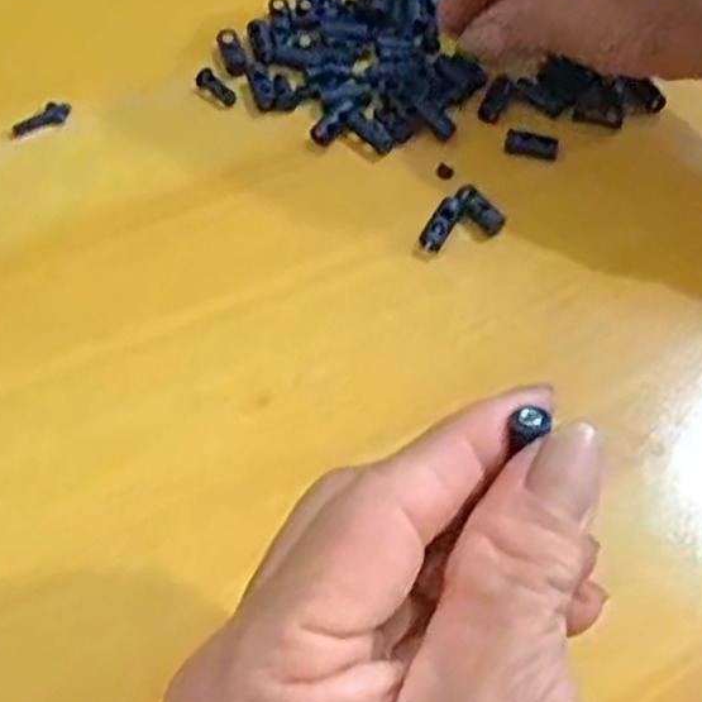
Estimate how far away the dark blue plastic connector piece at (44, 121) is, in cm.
31.7
